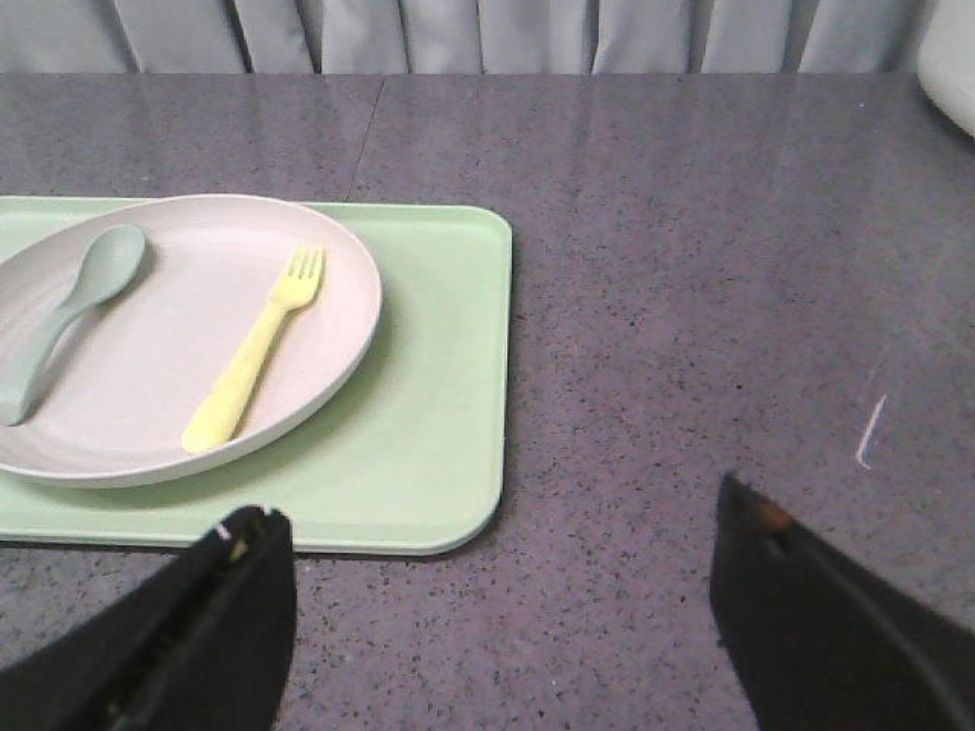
Q1. For someone behind the camera facing the same way, is the plate @ 137,364 on their right-hand side? Answer in JSON.
A1. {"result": "no"}

Q2. Suppose the right side of the image were blacked out. Would the part of the plate @ 137,364 be hidden? Answer in JSON.
A2. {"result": "no"}

